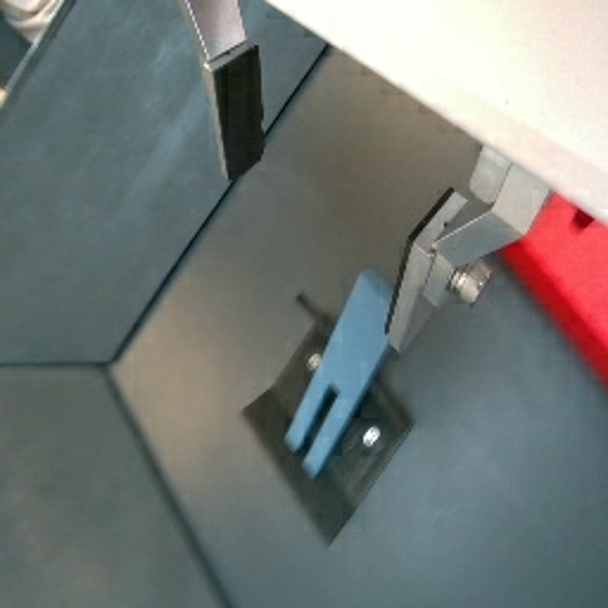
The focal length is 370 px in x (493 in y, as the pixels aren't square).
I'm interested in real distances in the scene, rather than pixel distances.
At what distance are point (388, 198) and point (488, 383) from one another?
0.164 m

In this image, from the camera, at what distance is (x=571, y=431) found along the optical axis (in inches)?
11.82

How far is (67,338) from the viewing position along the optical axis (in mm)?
441

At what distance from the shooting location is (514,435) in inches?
12.31

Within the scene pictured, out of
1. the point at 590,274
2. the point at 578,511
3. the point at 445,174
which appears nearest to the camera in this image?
the point at 590,274

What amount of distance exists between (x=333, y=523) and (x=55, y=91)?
42.2 cm

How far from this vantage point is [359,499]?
0.338 m

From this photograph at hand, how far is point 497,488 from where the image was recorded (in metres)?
0.311

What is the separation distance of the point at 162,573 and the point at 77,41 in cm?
41.0

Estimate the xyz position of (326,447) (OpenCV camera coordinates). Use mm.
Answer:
(25, 94, 322)

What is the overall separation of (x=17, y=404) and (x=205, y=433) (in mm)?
214

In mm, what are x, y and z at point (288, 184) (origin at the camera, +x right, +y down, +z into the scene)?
(-10, -102, 422)

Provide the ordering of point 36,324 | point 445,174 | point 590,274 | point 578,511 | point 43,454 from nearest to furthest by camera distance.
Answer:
point 590,274, point 578,511, point 445,174, point 43,454, point 36,324

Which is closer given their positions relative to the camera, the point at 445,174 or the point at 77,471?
the point at 445,174

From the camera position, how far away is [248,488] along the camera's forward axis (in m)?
0.381

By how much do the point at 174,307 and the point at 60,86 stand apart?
208 mm

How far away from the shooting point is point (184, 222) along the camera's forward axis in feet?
1.437

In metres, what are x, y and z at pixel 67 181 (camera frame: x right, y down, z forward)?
(-0.251, -0.100, 0.401)

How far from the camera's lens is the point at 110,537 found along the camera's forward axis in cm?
36.7

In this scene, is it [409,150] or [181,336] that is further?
[181,336]

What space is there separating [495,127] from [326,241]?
32.5cm

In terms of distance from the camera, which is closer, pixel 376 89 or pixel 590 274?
pixel 590 274

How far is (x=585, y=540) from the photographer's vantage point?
28.7 cm
